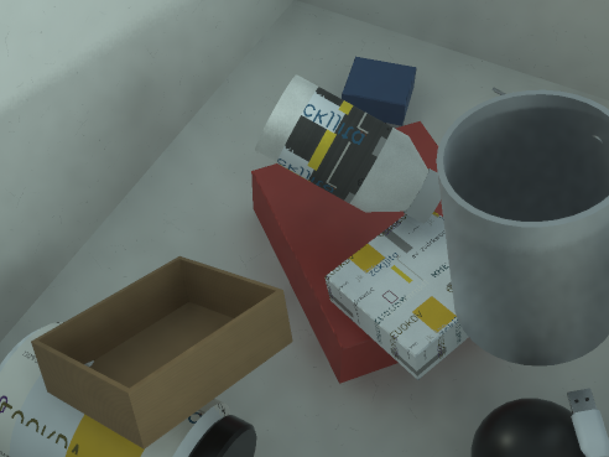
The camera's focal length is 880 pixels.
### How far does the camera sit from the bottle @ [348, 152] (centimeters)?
49.9

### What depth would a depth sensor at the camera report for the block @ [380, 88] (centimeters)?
68.8

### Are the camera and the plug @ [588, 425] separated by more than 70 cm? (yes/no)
No.

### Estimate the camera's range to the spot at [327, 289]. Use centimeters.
54.7

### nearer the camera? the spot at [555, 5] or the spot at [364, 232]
spot at [364, 232]

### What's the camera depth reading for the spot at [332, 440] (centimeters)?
52.9

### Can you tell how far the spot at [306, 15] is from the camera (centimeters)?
78.0

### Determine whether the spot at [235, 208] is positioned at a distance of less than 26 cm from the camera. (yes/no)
No.

